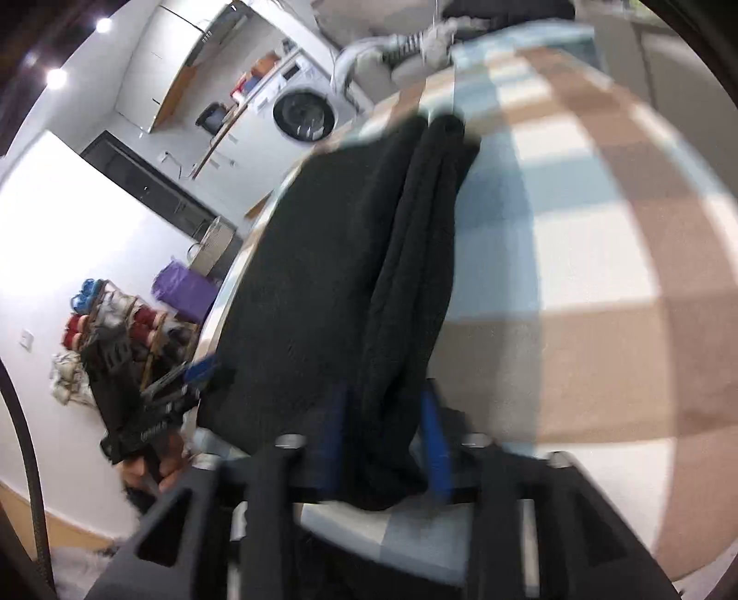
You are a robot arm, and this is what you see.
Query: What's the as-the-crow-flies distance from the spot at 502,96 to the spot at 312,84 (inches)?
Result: 79.0 in
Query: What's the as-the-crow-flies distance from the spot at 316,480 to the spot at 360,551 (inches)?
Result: 4.2 in
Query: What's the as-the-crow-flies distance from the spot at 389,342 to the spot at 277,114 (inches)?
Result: 94.7 in
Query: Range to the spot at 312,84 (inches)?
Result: 59.4 in
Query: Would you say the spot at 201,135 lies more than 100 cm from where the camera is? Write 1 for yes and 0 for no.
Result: 1
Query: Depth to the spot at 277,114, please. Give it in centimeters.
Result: 171.7 cm
